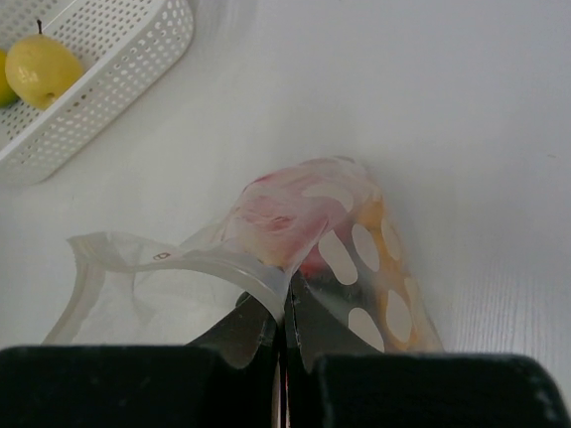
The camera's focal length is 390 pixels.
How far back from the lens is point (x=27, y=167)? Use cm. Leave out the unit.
43.0

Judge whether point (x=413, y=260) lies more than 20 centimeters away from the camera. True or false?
true

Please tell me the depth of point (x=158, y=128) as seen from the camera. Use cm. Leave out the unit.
44.3

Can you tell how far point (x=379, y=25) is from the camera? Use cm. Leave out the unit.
38.7

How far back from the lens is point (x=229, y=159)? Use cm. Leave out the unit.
40.7

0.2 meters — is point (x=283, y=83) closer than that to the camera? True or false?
false

